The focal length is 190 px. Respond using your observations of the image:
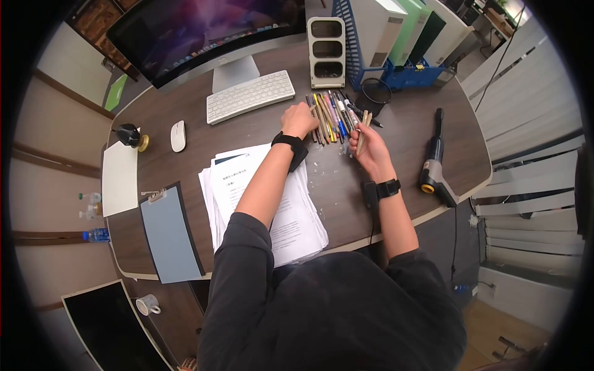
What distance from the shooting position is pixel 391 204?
1.289ft

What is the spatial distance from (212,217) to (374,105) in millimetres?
580

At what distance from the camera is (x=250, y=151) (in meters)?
0.489

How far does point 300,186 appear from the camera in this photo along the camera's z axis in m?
0.467

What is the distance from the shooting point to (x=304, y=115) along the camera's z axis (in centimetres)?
42.5

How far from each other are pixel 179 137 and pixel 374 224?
63.9 cm

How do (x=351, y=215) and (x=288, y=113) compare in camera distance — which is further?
(x=351, y=215)

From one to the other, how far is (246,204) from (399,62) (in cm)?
54.8

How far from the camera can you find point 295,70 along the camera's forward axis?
54.7 cm

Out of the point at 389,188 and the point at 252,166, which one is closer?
the point at 389,188

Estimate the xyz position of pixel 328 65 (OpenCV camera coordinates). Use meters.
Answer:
(0.093, -0.416, 0.527)

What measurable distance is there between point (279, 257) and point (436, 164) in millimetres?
506

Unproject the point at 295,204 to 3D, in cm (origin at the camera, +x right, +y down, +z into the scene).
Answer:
(-1.4, 3.2, 46.3)

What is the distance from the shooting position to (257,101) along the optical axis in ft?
1.678

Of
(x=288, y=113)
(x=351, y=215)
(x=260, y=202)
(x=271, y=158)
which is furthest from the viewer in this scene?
(x=351, y=215)

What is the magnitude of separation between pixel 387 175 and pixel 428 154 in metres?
0.229

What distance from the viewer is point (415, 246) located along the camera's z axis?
383mm

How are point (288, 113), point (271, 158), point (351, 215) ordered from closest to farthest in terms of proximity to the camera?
point (271, 158), point (288, 113), point (351, 215)

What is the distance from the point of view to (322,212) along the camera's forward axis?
1.621 feet

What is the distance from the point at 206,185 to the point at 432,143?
2.288 feet

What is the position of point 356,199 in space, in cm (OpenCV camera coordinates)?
(15.4, 2.4, 50.8)

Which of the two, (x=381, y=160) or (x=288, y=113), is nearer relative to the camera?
(x=381, y=160)

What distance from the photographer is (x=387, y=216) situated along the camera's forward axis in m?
0.399
